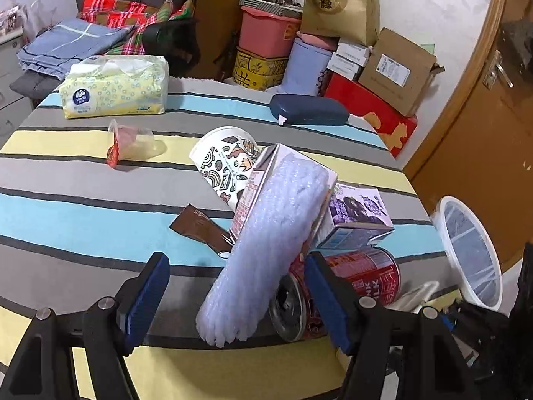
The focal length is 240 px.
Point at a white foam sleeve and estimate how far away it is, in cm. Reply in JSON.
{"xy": [284, 212], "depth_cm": 10.3}
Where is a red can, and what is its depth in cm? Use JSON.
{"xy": [370, 269], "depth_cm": 12.3}
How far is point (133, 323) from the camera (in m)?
0.066
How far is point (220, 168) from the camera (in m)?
0.195
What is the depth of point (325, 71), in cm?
81.0
